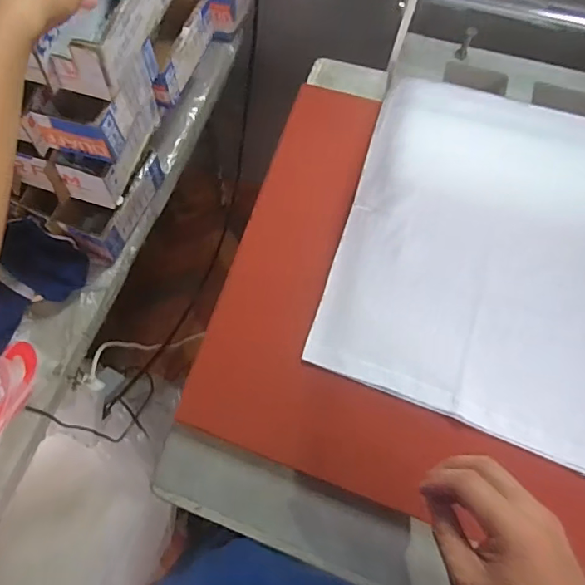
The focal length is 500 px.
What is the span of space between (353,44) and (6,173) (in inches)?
30.44

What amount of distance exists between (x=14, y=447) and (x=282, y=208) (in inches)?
17.92

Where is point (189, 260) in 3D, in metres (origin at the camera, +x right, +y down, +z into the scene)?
(-0.369, -0.117, 1.760)

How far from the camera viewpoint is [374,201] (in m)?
0.612

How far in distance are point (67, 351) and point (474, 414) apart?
0.497 metres

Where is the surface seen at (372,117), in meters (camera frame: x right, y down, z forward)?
(0.102, -0.227, 0.645)

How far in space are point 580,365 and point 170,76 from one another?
0.600 metres

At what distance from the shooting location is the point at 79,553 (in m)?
0.894

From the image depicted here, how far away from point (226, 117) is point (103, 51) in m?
0.735

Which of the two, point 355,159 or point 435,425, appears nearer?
point 435,425

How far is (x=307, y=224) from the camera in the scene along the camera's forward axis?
587 millimetres

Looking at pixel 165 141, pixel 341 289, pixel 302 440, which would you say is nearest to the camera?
pixel 302 440

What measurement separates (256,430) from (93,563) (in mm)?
567

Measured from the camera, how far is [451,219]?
621 millimetres

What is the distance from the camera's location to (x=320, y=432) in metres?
0.521

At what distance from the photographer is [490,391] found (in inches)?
21.76

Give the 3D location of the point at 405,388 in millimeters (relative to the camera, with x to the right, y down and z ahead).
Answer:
(111, 93, 540)

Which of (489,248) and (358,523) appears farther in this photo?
(489,248)

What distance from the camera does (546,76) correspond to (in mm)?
866

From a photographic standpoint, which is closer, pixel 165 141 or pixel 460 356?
pixel 460 356

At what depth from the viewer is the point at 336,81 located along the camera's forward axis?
26.98 inches

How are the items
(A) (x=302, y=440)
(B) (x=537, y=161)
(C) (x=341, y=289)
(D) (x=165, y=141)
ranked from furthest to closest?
1. (D) (x=165, y=141)
2. (B) (x=537, y=161)
3. (C) (x=341, y=289)
4. (A) (x=302, y=440)

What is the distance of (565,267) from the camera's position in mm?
605
